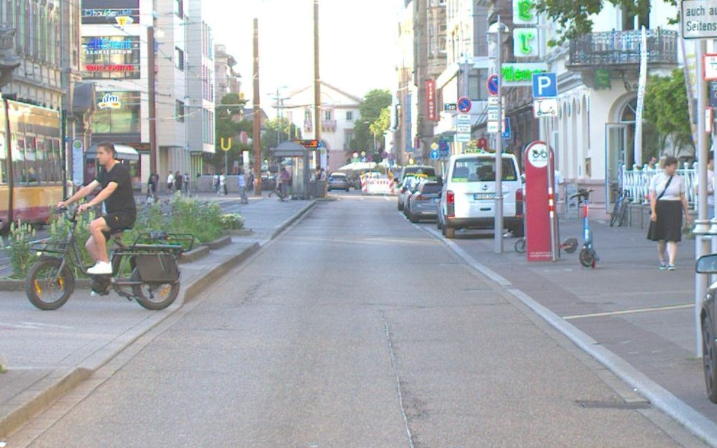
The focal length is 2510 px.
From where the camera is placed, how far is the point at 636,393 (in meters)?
18.3

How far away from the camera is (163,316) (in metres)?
26.9

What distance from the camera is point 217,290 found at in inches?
1245

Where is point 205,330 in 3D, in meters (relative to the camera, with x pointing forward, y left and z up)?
(24.64, 1.50, -1.04)

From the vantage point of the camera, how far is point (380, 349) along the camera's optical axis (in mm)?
22137

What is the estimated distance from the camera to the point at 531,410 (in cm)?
1667

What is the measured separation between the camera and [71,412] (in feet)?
53.1

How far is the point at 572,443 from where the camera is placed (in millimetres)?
14656

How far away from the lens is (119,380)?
61.7 ft

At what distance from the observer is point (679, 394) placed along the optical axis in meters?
17.8
